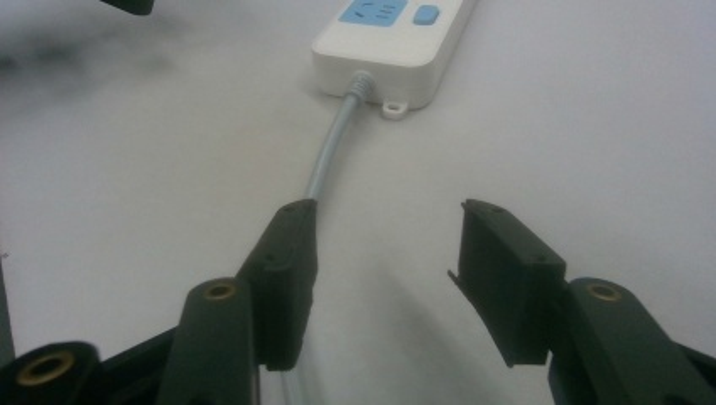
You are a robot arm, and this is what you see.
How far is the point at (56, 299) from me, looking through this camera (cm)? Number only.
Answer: 15.6
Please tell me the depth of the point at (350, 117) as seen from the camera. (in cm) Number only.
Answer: 18.8
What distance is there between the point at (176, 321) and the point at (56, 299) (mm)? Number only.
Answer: 58
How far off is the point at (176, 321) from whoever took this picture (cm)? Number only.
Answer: 14.5
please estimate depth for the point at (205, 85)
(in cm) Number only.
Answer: 24.2
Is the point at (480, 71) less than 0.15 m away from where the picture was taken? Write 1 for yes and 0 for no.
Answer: 0
